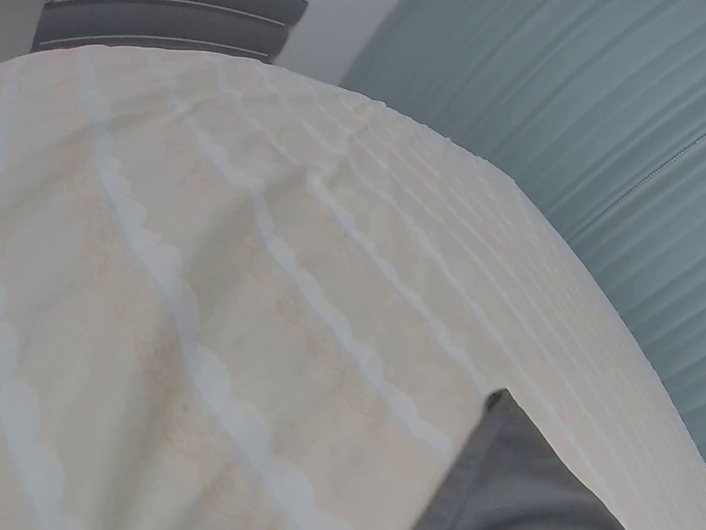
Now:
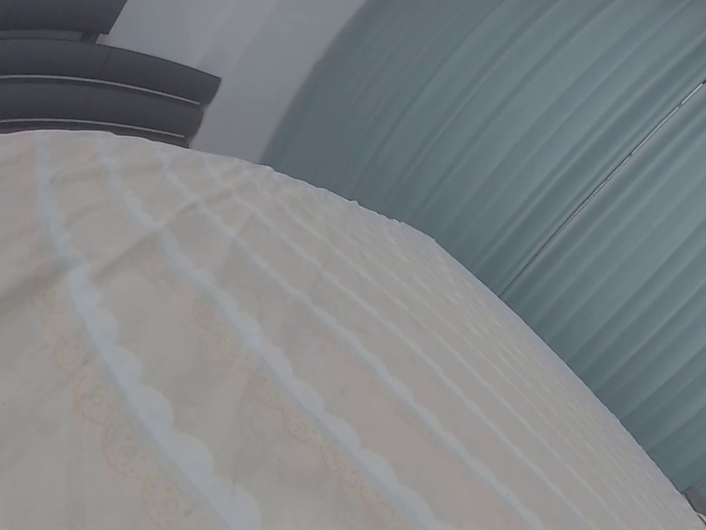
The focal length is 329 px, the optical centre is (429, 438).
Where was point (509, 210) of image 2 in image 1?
[587, 161]
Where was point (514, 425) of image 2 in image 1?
[572, 344]
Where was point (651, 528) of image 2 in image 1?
[665, 461]
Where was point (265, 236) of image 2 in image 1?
[405, 171]
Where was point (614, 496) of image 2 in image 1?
[639, 422]
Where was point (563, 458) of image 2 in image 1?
[604, 379]
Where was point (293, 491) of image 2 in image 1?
[462, 332]
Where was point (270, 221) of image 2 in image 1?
[402, 156]
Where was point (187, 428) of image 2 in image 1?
[409, 286]
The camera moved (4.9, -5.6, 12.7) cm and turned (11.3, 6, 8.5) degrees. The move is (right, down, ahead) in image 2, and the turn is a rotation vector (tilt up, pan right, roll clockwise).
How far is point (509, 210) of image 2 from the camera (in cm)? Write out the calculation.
Same point in image 1: (587, 161)
Lens distortion: too large to triangulate
Depth ~ 124.5 cm
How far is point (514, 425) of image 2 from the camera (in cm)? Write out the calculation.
Same point in image 1: (572, 344)
Lens distortion: too large to triangulate
Depth ~ 35.6 cm
